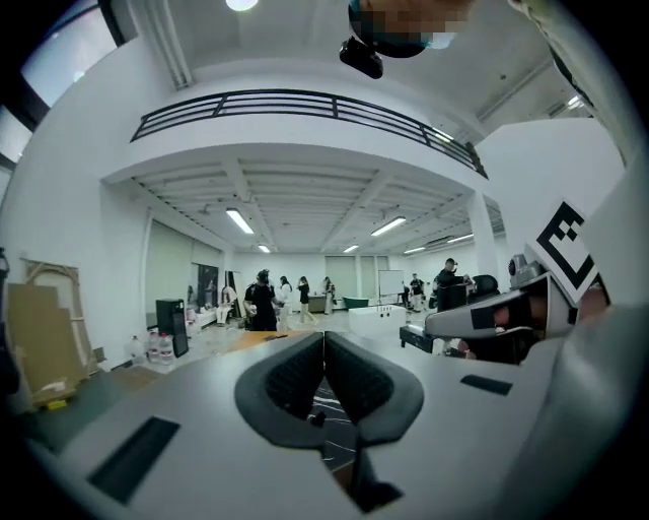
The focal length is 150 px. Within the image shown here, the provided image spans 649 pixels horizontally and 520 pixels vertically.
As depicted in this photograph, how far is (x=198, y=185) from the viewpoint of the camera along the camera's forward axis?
6.154 feet
